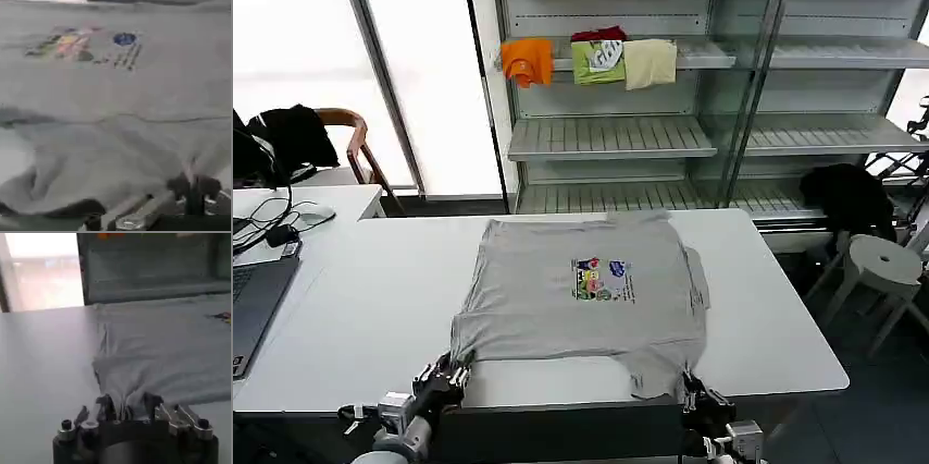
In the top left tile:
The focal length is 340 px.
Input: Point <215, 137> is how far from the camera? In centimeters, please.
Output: 26.4
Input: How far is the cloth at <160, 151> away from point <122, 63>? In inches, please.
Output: 7.8
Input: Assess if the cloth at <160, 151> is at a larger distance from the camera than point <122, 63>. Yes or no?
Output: No
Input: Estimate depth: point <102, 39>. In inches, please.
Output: 19.7
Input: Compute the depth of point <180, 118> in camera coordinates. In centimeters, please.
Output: 29.3
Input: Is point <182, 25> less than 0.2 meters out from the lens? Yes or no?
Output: No
